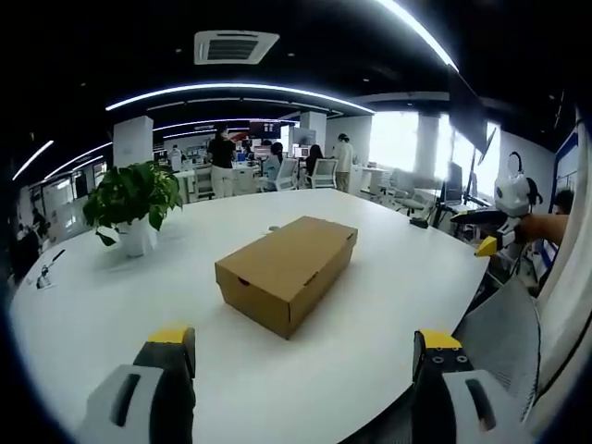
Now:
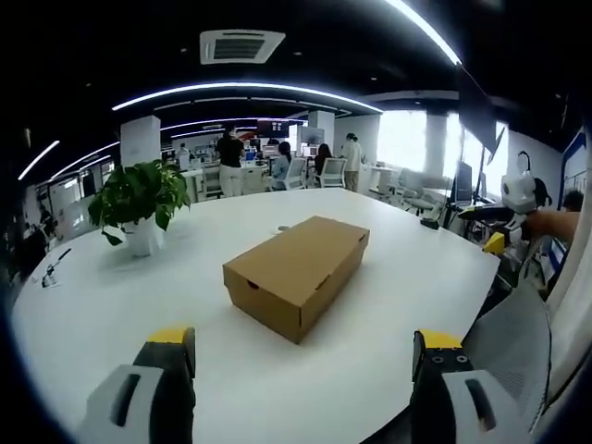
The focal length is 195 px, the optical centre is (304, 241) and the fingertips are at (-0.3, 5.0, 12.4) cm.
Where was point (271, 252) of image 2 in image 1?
[261, 250]
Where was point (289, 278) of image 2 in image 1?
[279, 275]
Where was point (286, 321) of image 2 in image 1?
[276, 317]
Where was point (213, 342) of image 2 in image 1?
[208, 340]
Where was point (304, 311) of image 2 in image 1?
[293, 306]
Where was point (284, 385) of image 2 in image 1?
[275, 380]
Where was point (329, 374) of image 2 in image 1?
[319, 369]
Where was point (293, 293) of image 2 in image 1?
[282, 289]
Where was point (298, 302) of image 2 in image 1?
[287, 298]
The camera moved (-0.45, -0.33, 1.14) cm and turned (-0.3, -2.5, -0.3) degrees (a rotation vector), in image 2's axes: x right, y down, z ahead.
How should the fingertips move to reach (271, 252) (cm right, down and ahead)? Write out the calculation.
In image 1: (261, 250)
Lens distortion: small
Corrected for the turn = (261, 250) rotated by (0.3, 2.5, 0.3) degrees = (270, 249)
Disparity in y = 249 − 252 = -3 px, too small to triangulate
Depth by eye ≈ 34.4 cm
Right of the camera ≈ -6.0 cm
Down from the camera ≈ 1.9 cm
Offset = (right, down, depth) − fingertips = (-6.0, 1.9, 34.4) − (-0.3, 5.0, 12.4) = (-5.7, -3.1, 22.0) cm
Between the fingers? no
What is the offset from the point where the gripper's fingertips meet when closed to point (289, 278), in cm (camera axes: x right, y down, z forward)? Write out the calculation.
In image 1: (279, 275)
Lens distortion: small
Corrected for the turn = (279, 275) rotated by (0.3, 2.5, 0.3) degrees = (287, 274)
Disparity in y = 274 − 278 = -4 px, too small to triangulate
Depth by eye ≈ 27.9 cm
Right of the camera = (x − centre x) × depth ÷ focal length = (289 − 304) × 27.9 ÷ 195 = -2.1 cm
Down from the camera = (y − centre y) × depth ÷ focal length = (278 − 241) × 27.9 ÷ 195 = 5.3 cm
Offset = (right, down, depth) − fingertips = (-2.1, 5.3, 27.9) − (-0.3, 5.0, 12.4) = (-1.8, 0.3, 15.5) cm
Between the fingers? no
